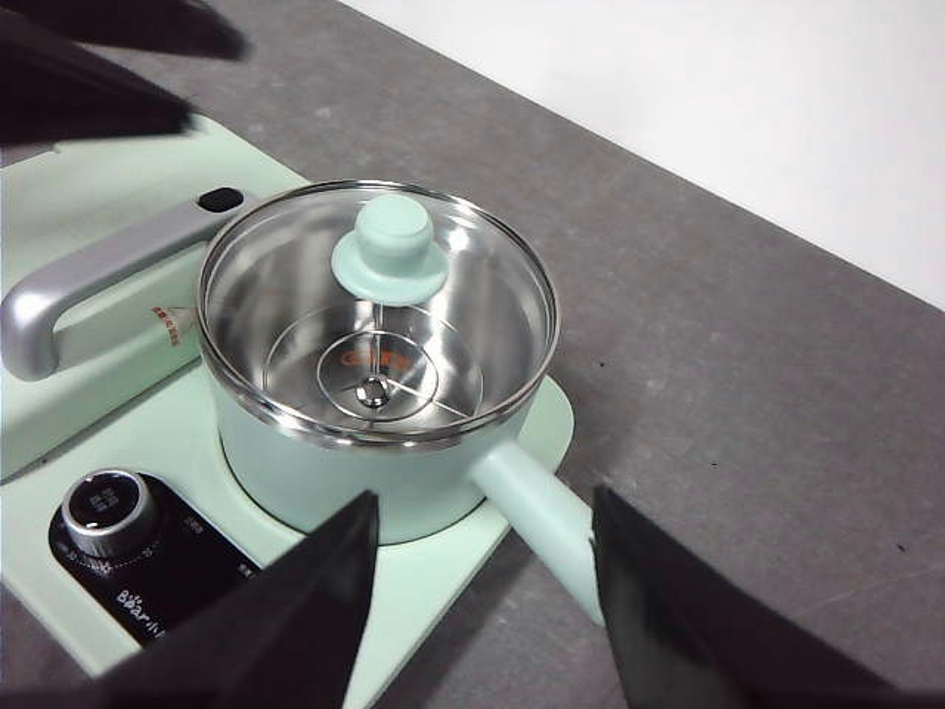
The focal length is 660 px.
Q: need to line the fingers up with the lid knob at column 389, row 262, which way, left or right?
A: Hmm, left.
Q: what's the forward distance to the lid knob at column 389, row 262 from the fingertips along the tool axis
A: I'd say 6.2 in.
